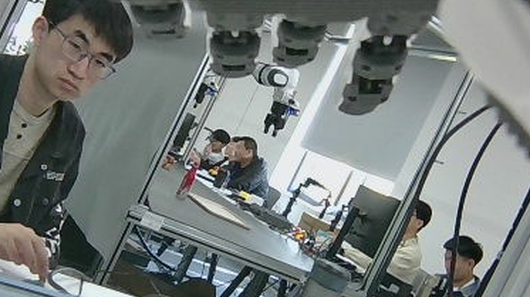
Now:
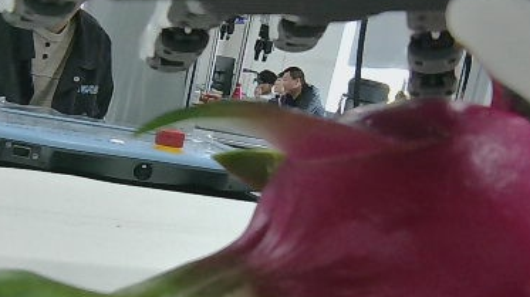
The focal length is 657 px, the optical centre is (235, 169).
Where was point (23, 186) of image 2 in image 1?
out of view
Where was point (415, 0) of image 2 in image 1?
on the gripper
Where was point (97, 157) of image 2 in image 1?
out of view
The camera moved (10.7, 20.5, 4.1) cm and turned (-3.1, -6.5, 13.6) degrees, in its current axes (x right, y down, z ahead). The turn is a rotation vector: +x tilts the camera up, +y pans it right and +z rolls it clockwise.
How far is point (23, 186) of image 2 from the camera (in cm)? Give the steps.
Match in image 1: out of view, so can't triangulate
Depth by eye ~ 42.8 cm
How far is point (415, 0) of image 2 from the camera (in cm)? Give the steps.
Match in image 1: it moves with the camera, so can't triangulate
Depth by eye ~ 8.6 cm
